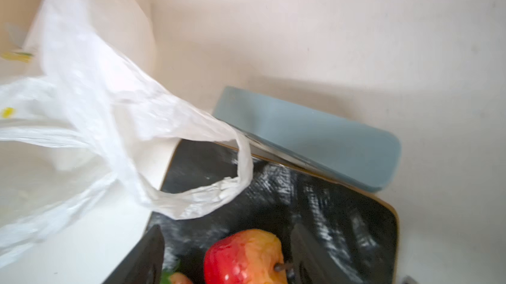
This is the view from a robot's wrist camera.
the plastic bag located at [37, 139] fingertip range: 8.3 in
